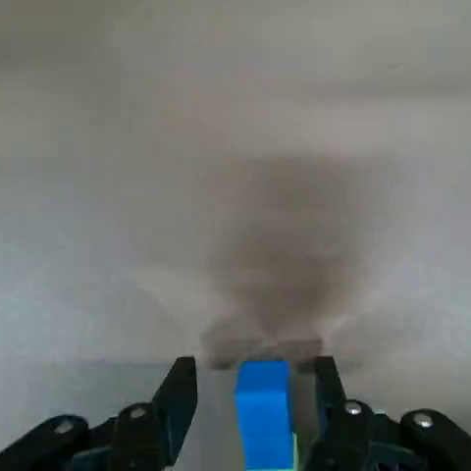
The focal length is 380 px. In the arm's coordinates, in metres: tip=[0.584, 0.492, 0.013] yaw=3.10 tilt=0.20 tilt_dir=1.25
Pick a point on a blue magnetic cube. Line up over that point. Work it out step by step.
Blue magnetic cube: pixel (263, 407)
Where the gripper would land: (258, 370)
Error right in the image ≈ 0.005 m
Error up in the image ≈ 0.002 m
Image right, in the arm's axes = (cos(yaw), sin(yaw)) = (cos(3.10), sin(3.10)) = (-0.999, 0.042)
Image up, in the arm's axes = (-sin(yaw), cos(yaw)) = (-0.042, -0.999)
Move = error right · image right + error up · image up = 0.005 · (-0.999, 0.042) + 0.002 · (-0.042, -0.999) = (-0.005, -0.002) m
New position = tip + move = (0.584, 0.492) + (-0.005, -0.002) = (0.579, 0.490) m
Length of the move = √((-0.005)² + (-0.002)²) = 0.005 m
Lined up already (within 0.02 m)? 0.005 < 0.02, so yes
